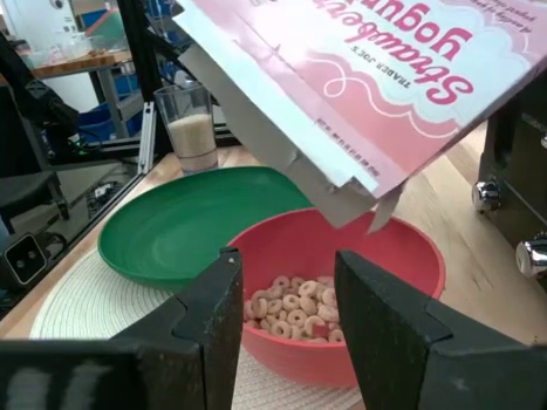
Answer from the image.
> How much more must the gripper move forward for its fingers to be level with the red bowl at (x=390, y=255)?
16.4 cm.
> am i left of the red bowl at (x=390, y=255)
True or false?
True.
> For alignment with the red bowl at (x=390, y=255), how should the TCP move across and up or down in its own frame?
Right: 9.7 cm, down: 8.6 cm.
